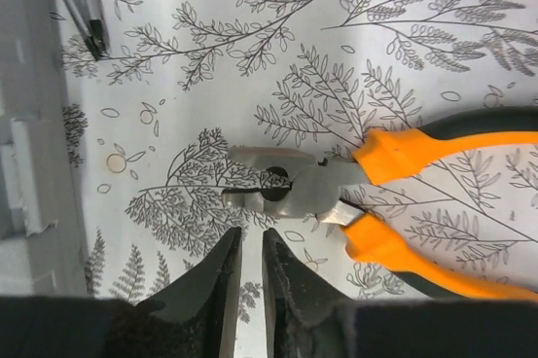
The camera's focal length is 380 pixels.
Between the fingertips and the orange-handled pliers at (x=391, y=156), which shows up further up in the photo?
the orange-handled pliers at (x=391, y=156)
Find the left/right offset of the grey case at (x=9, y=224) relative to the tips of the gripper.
8.8 centimetres left
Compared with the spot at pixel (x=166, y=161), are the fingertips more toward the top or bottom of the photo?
bottom
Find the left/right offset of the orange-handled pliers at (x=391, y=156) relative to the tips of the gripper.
5.3 centimetres right
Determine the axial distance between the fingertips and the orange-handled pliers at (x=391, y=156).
2.1 centimetres
